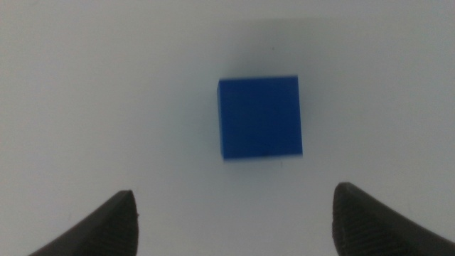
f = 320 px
- The gripper must shift which way to line up with the blue cube at pixel (259, 116), left or right?
- Right.
- How far does the arm still need to advance before the fingertips are even with the blue cube at pixel (259, 116)?
- 9.0 cm.
- how far is the blue cube at pixel (259, 116) off the gripper line vertically in the hand cam
- 0.3 cm up.
